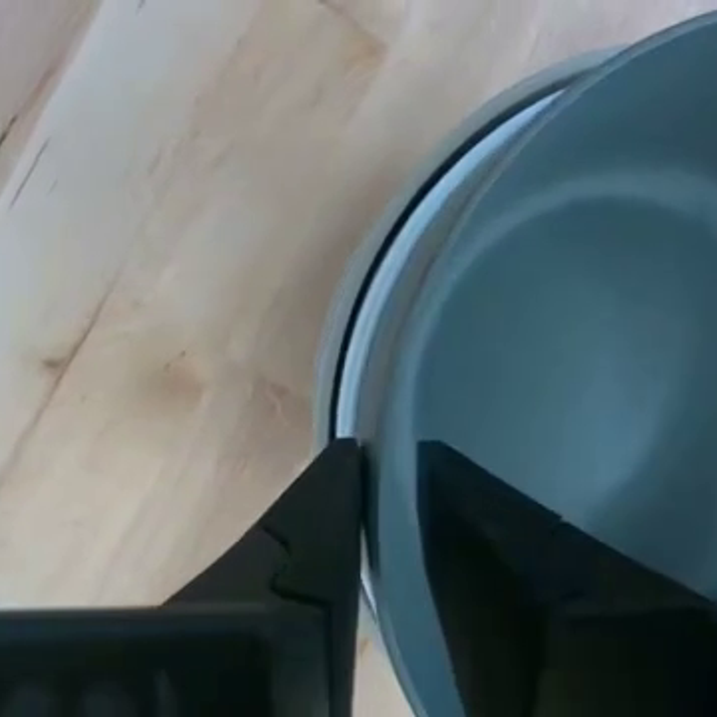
Prompt: Tell me the sideways distance I'd have to cover to line up with the dark grey bowl at pixel (644, 339). Answer in cm.
Response: 6.7 cm to the right, approximately.

Prompt: In the direction the fingers point, how far is the dark grey bowl at pixel (644, 339) ahead of the jaws (cm)?
Response: About 6.0 cm.

